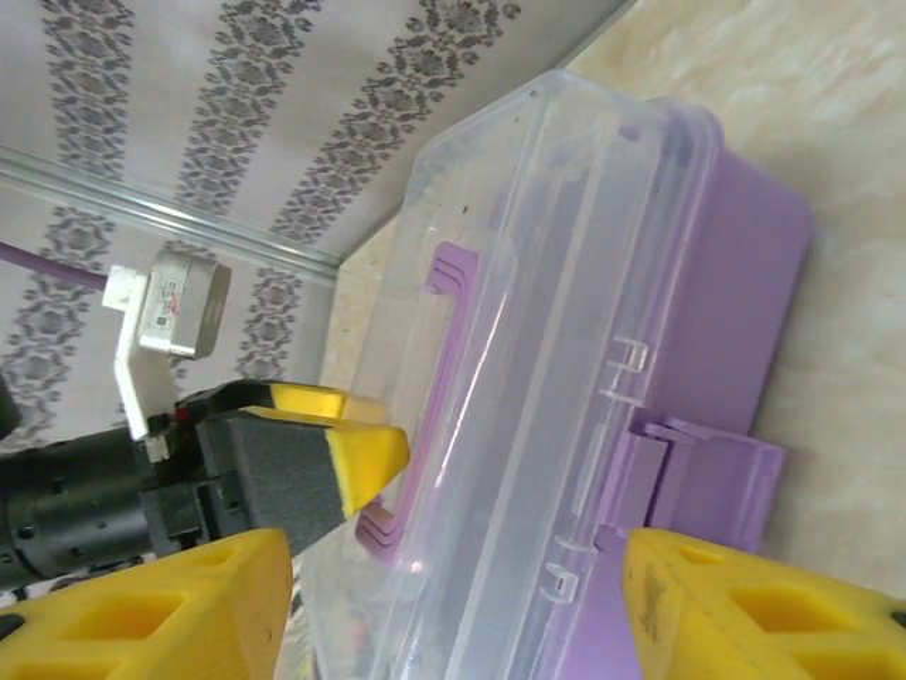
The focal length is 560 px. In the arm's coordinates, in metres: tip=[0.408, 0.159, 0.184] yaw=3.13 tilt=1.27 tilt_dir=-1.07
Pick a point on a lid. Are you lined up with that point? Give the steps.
Lid: pixel (517, 326)
Where the gripper would land if lowered straight down: right of the image
Offset right in the image ≈ -0.035 m
Offset up in the image ≈ 0.081 m
Image right, in the arm's axes = (cos(yaw), sin(yaw)) = (cos(3.13), sin(3.13)) = (-1.000, 0.012)
Image up, in the arm's axes = (-sin(yaw), cos(yaw)) = (-0.012, -1.000)
Move = offset right * image right + offset up * image up = -0.035 * (-1.000, 0.012) + 0.081 * (-0.012, -1.000) = (0.034, -0.081) m
Goal = tip + move = (0.408, 0.159) + (0.034, -0.081) = (0.442, 0.078) m
Length of the move = sqrt(0.034^2 + (-0.081)^2) = 0.088 m
Lined up (within 0.02 m)? 0.088 >= 0.02, so no
